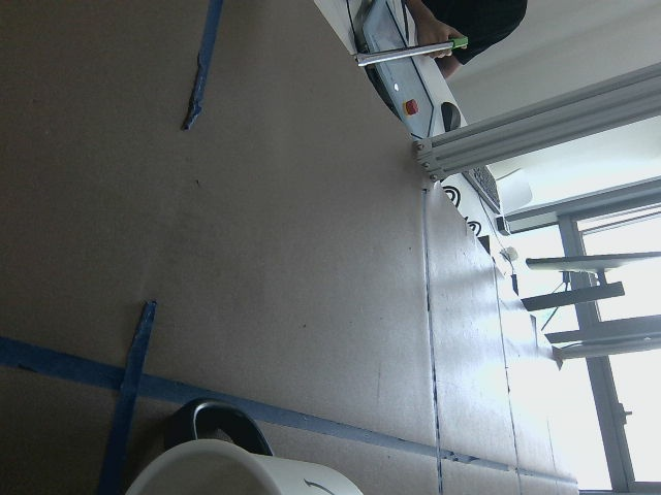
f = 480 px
**Question:** Please report the distance between the lens and the spot at column 564, row 358.
(a) 159 centimetres
(b) 292 centimetres
**Answer:** (a)

**Question:** The spot at column 217, row 263 and the spot at column 374, row 364: which of them is farther from the lens?
(a) the spot at column 217, row 263
(b) the spot at column 374, row 364
**Answer:** (b)

**Question:** Which is at a greater distance from the camera, the spot at column 493, row 131 or the spot at column 14, row 434?
(a) the spot at column 493, row 131
(b) the spot at column 14, row 434
**Answer:** (a)

**Question:** At what distance from the camera does the spot at column 212, row 84 appear?
(a) 31 centimetres
(b) 20 centimetres
**Answer:** (a)

**Question:** Tell me the distance between the camera and the spot at column 264, row 270.
(a) 68 centimetres
(b) 32 centimetres
**Answer:** (b)

